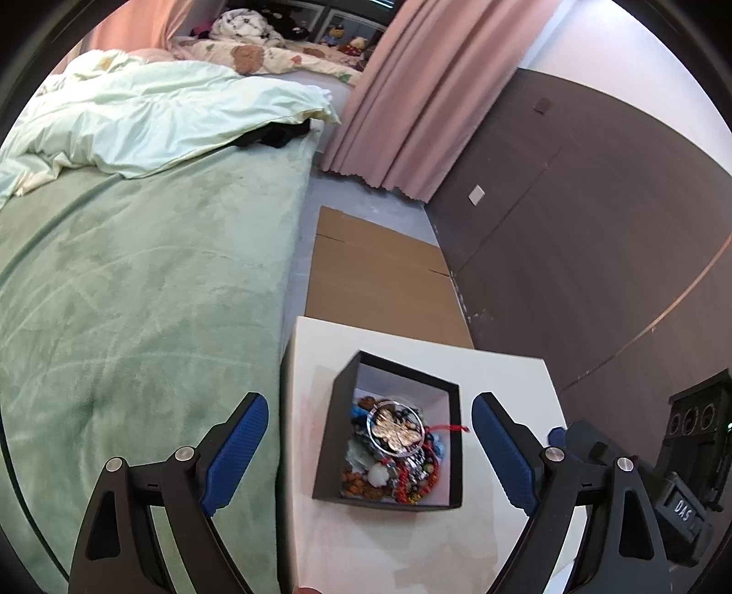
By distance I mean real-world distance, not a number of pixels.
- line length the point at [588, 306] to the point at [430, 487]: 79.4 centimetres
- depth order the point at [581, 175] vs the point at [454, 499] - farther: the point at [581, 175]
- the point at [567, 225]/the point at [430, 487] farther from lens: the point at [567, 225]
- distance the point at [454, 499] to the point at [529, 395]: 27.5 centimetres
- proximity winner the point at [588, 306] vs the point at [529, 395]: the point at [529, 395]
- measured depth of the point at [405, 331]: 101.5 centimetres
